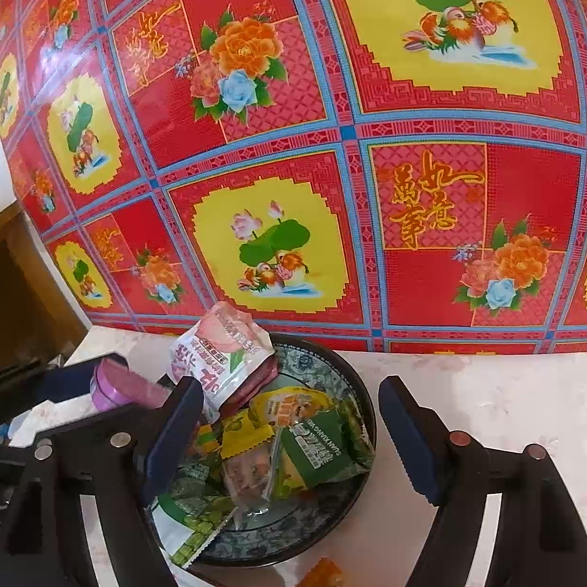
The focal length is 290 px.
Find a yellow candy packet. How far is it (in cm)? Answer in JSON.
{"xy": [287, 404], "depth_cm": 16.6}
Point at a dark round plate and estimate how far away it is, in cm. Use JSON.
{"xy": [269, 537], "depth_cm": 11.5}
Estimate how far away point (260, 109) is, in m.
0.14
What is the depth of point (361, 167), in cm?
14.6
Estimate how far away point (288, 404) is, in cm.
16.7
